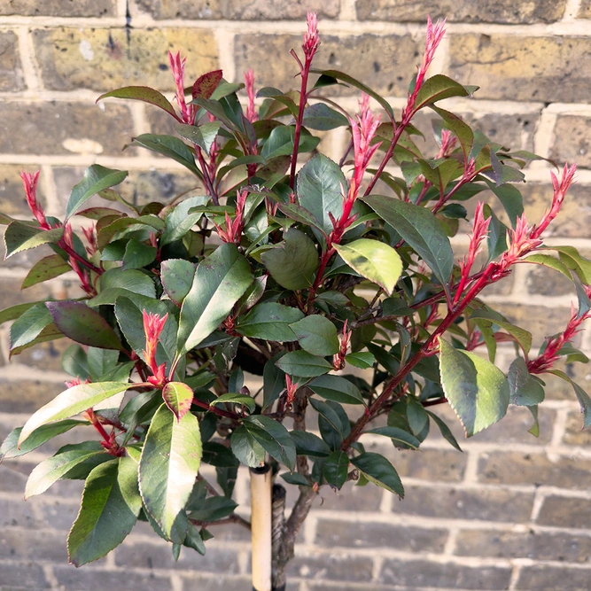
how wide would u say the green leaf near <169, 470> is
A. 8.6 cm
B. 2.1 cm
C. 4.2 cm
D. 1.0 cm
C
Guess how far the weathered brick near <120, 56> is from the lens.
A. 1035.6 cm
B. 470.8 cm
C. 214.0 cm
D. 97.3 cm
D
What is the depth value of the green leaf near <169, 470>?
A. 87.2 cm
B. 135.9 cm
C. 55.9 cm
C
